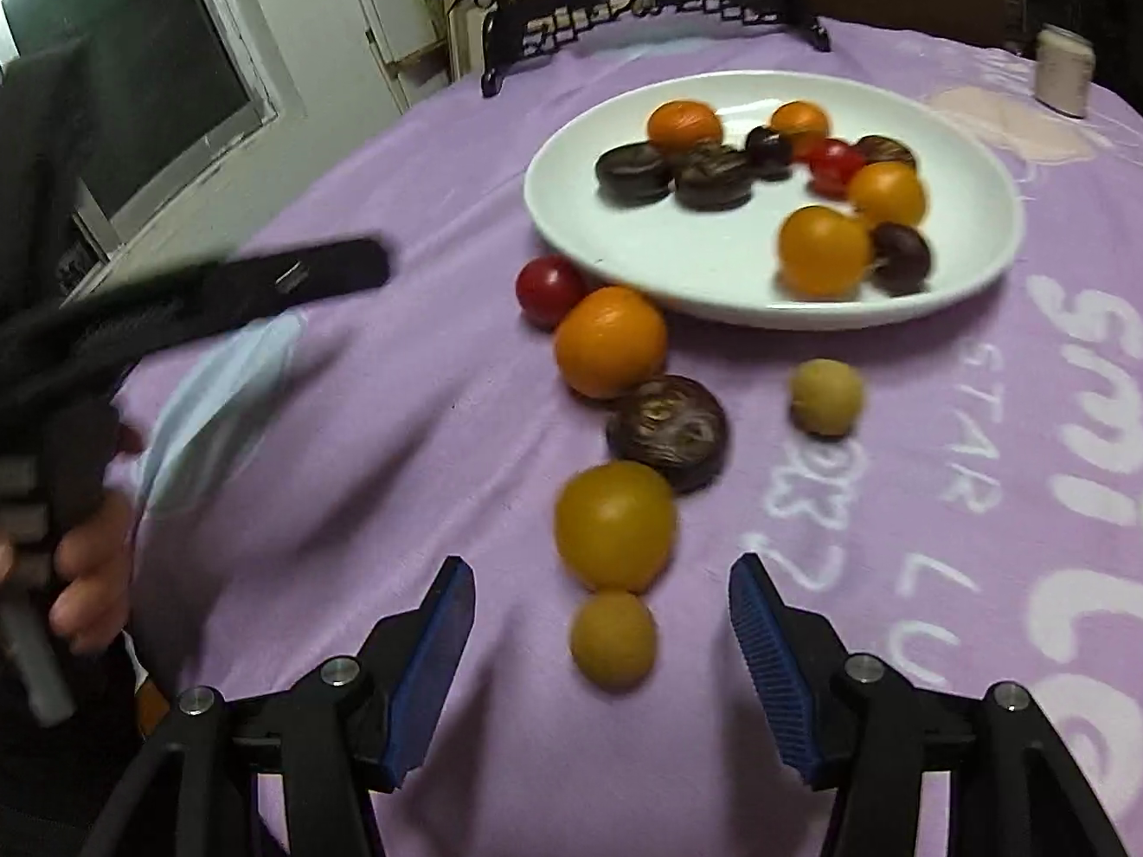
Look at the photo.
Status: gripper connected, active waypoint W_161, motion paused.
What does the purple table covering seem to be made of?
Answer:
It seems to be made of fabric.
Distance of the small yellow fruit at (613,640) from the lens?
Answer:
0.126 metres
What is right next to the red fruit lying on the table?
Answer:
an orange fruit
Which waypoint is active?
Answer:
W_161
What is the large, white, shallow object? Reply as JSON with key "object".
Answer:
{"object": "plate"}
